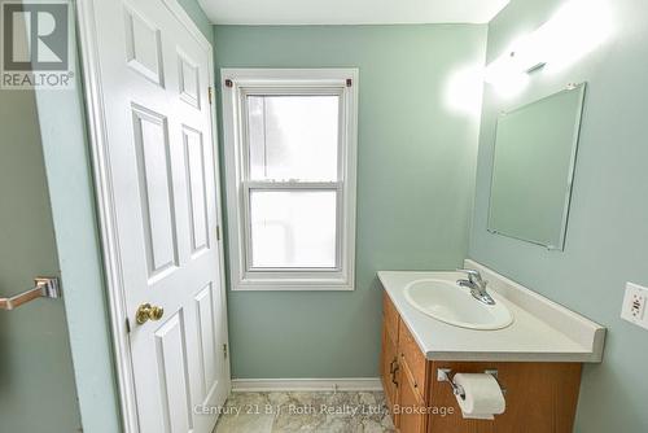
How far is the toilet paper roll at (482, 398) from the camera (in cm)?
84.3
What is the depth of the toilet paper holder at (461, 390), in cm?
93.6
